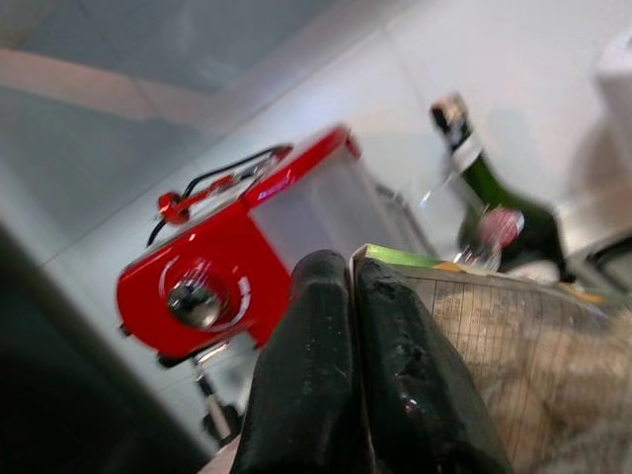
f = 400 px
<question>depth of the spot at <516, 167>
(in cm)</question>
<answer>45.3 centimeters.</answer>
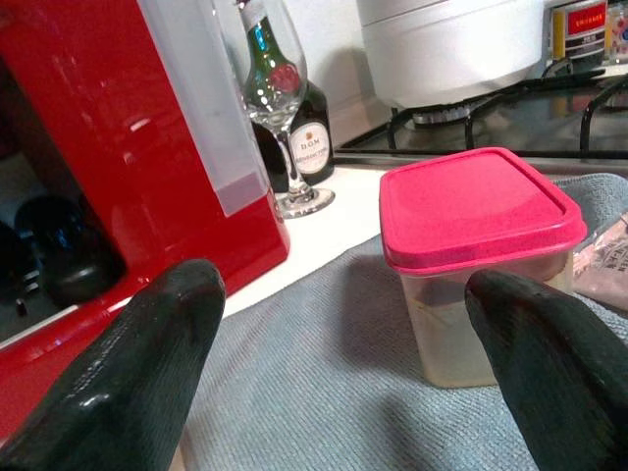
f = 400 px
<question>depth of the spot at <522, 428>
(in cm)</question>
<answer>7.9 centimeters.</answer>
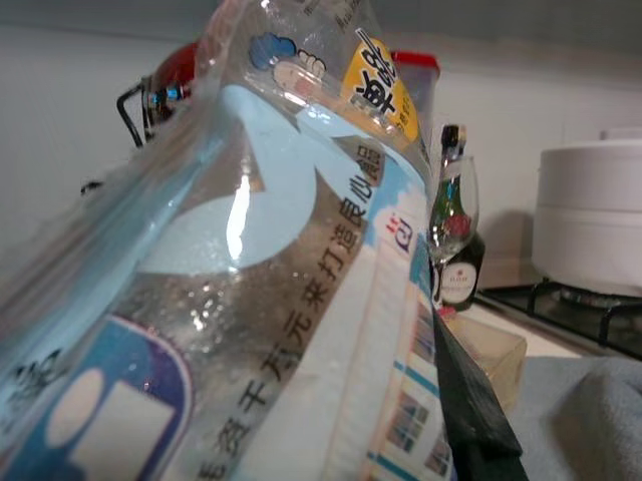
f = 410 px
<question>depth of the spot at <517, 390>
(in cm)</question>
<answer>27.7 centimeters.</answer>
